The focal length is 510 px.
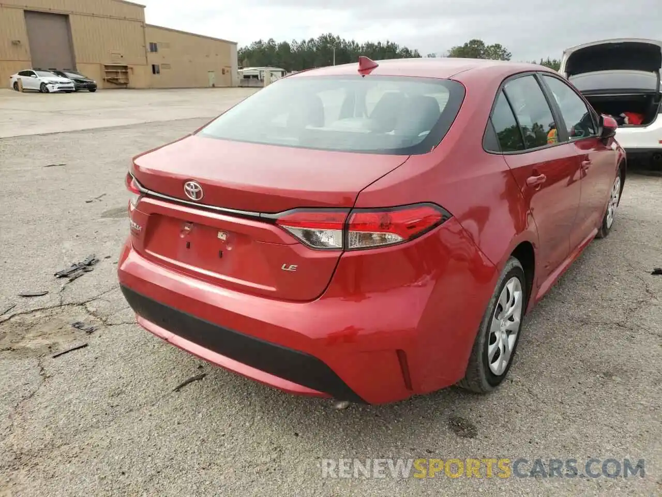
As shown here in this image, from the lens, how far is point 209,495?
2016 mm

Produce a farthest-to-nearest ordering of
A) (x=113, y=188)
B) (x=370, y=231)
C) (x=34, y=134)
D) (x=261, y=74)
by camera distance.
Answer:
(x=261, y=74)
(x=34, y=134)
(x=113, y=188)
(x=370, y=231)

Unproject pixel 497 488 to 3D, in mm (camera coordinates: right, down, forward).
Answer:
(671, 964, 2057)

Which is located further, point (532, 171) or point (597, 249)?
point (597, 249)

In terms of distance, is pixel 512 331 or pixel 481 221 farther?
pixel 512 331

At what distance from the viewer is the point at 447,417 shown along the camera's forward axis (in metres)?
2.47

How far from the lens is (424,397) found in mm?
2619

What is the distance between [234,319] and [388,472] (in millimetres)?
914

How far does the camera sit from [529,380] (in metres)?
2.75

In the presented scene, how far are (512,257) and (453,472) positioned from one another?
1.03 metres

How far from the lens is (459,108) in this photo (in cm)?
238

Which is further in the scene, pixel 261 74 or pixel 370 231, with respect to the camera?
pixel 261 74

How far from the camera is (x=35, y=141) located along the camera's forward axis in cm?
1096

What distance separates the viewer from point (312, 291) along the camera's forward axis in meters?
1.93

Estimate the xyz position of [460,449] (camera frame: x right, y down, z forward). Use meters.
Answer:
(0.57, 0.89, 2.27)

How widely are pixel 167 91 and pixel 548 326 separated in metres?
42.6

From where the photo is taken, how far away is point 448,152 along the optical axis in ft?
7.06

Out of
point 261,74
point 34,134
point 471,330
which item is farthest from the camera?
point 261,74

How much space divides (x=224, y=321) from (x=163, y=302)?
1.30ft

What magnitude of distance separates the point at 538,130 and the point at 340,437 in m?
2.03

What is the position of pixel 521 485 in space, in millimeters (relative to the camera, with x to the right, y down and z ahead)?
(767, 957, 2064)

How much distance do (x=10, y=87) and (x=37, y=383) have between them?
41.8 meters

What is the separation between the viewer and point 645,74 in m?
7.97
